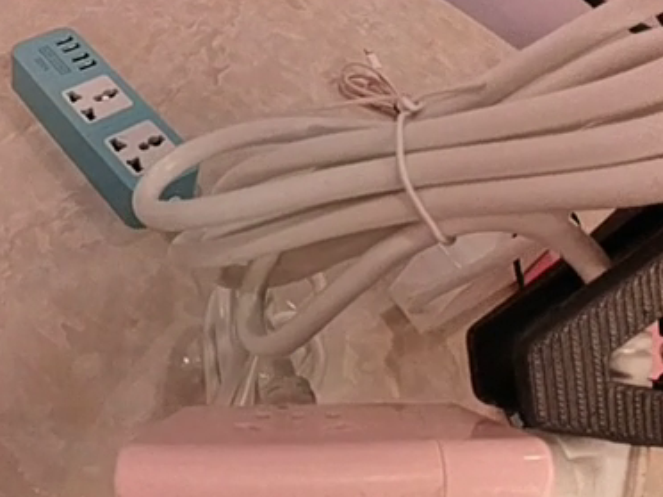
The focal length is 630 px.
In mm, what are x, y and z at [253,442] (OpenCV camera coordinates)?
(-10, 25, 79)

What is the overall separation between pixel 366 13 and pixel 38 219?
37.7cm

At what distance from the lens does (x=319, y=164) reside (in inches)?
4.75

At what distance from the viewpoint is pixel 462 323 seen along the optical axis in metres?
0.390

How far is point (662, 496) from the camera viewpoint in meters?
0.366

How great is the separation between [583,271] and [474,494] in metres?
0.048

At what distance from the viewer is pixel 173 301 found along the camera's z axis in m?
0.333

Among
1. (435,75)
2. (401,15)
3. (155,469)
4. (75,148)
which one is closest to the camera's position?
(155,469)

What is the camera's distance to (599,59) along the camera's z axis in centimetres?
10.2

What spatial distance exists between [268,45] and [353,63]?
0.239 feet

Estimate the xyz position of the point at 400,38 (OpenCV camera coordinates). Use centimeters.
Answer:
(6.4, -19.8, 56.9)

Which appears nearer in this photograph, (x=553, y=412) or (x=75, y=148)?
(x=553, y=412)

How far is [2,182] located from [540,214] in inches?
13.03

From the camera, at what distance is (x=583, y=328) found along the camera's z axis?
0.093m

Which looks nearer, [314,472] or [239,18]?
[314,472]

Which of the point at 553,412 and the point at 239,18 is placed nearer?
the point at 553,412

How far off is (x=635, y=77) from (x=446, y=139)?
35 mm

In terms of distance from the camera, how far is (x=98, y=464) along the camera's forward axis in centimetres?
26.8

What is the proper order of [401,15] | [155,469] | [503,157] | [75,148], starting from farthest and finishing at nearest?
[401,15] → [75,148] → [503,157] → [155,469]

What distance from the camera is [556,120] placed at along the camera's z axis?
0.330 ft

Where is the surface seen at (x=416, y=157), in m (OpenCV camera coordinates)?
(0.015, -0.016, 0.111)

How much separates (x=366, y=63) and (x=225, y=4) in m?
0.131

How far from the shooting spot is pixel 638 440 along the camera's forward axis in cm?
9.3
